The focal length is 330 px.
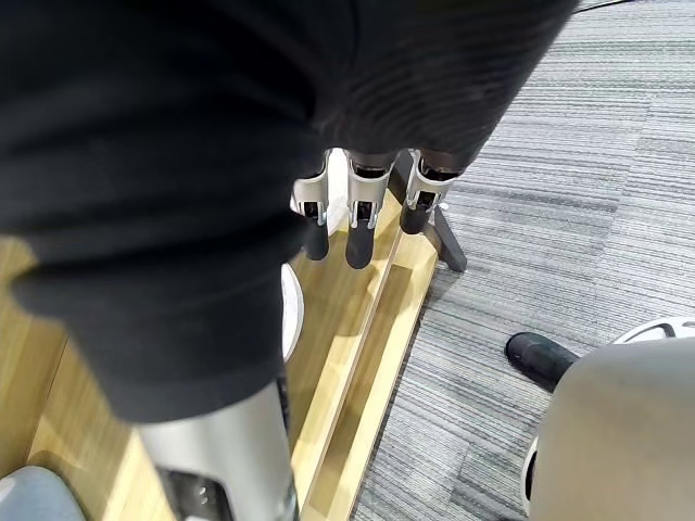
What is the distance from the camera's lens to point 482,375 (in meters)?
0.494

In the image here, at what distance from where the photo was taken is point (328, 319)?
1.098ft

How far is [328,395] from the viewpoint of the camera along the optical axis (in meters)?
0.326

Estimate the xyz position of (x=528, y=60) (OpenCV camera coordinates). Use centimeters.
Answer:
(3.4, -3.9, 5.8)

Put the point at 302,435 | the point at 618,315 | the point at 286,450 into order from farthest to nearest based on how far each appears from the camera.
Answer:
the point at 618,315
the point at 302,435
the point at 286,450

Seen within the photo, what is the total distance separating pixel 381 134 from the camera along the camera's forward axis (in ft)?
0.252

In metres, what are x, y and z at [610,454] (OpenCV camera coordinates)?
(0.096, 0.063, 0.113)

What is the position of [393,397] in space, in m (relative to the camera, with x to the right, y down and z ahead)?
(0.094, 0.206, 0.549)

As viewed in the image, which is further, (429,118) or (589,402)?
(589,402)

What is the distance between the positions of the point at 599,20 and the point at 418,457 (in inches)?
29.79

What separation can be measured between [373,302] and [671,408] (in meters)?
0.241

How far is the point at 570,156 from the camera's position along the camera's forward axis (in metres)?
0.490

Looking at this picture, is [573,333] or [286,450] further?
[573,333]

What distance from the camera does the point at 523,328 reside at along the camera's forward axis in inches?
18.94

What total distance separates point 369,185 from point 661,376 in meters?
0.127

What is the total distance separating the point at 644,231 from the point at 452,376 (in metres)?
0.331

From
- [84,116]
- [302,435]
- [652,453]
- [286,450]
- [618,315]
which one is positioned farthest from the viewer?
[618,315]

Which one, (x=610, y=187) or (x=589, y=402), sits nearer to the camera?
(x=589, y=402)

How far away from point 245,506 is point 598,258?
55.5 cm

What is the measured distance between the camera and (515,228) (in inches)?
19.97

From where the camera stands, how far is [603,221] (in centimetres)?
45.9

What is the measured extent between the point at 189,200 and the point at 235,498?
0.049 metres

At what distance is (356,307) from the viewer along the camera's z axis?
1.091 ft
